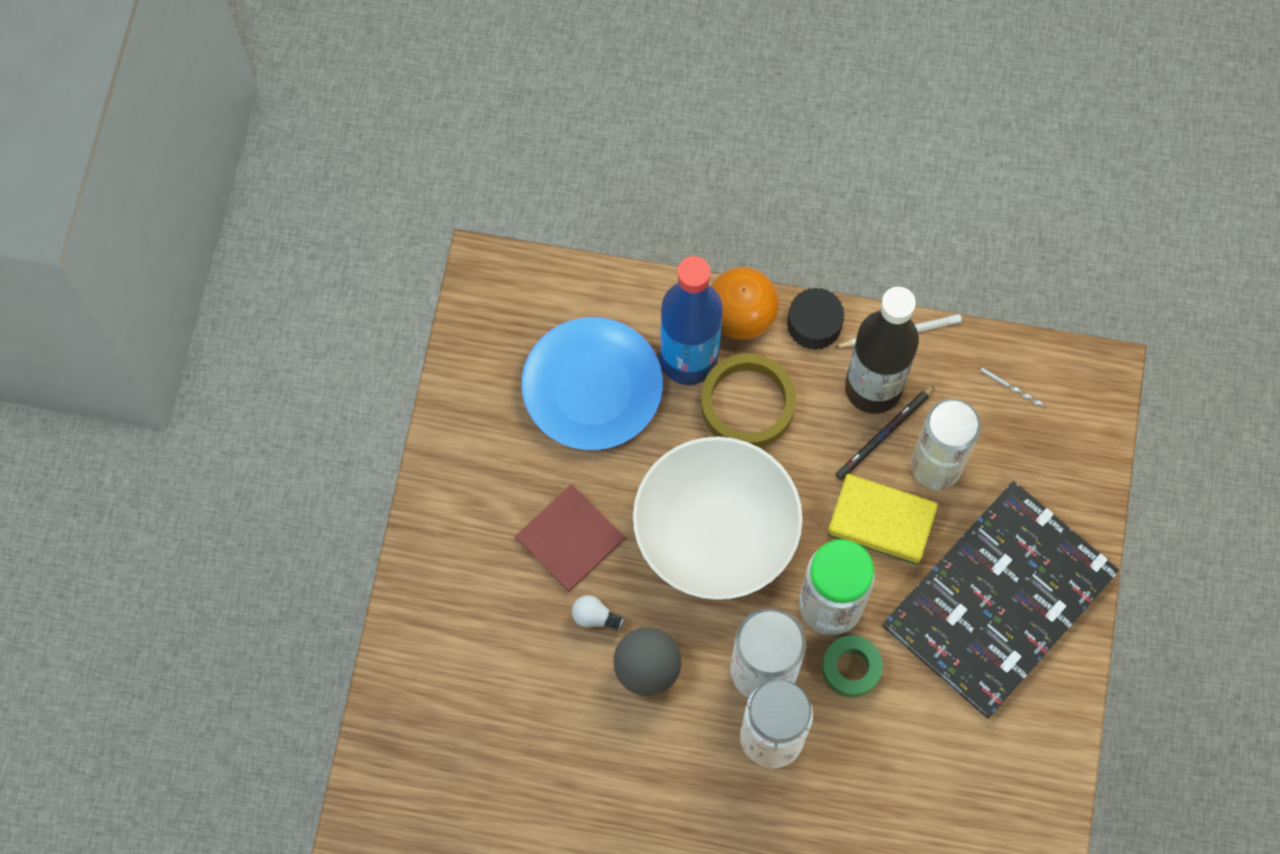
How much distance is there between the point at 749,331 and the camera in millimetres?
2220

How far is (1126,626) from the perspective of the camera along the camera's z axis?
3.044 m

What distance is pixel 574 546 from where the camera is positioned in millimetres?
2187

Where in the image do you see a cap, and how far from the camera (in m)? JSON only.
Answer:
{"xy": [815, 318], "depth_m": 2.240}

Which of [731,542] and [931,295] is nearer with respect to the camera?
[731,542]

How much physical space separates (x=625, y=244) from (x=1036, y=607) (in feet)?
4.044

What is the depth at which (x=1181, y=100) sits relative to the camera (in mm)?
3306

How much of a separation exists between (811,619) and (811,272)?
116.2 centimetres

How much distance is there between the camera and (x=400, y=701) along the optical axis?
7.031 feet

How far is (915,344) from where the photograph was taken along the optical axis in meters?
2.107

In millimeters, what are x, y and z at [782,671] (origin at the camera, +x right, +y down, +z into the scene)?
(132, 227, 2029)

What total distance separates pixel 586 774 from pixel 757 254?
50.15 inches

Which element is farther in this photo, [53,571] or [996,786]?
[53,571]

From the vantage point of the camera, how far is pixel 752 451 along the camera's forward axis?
2174 mm

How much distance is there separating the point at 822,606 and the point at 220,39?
1439mm

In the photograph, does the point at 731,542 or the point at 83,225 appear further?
the point at 83,225

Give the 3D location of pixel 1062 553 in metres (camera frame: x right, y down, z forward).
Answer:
(0.421, 0.126, 2.177)

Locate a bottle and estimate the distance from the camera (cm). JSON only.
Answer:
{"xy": [690, 324], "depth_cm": 210.4}

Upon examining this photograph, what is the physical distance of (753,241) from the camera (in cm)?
323.2
